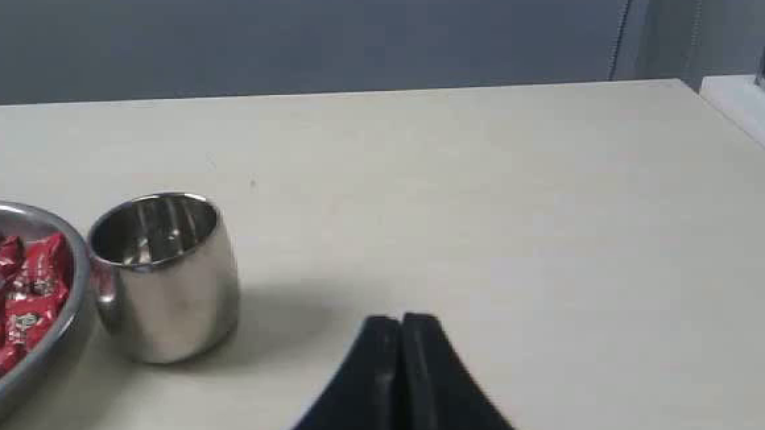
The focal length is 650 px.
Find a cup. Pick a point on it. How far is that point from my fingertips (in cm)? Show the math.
Where the fingertips would meet: pixel (401, 359), depth ≈ 12.0 cm
Cup: pixel (164, 275), depth ≈ 32.4 cm
Ahead = object depth - fingertip depth = 32.4 - 12.0 = 20.4 cm
Right of the fingertips ≈ -11.9 cm
Down from the fingertips ≈ 1.2 cm
Distance = √(ahead² + right² + down²) = √(20.4² + (-11.9)² + 1.2²) = 23.6 cm
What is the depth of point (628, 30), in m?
0.981
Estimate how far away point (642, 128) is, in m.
0.612
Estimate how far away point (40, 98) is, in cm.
90.9
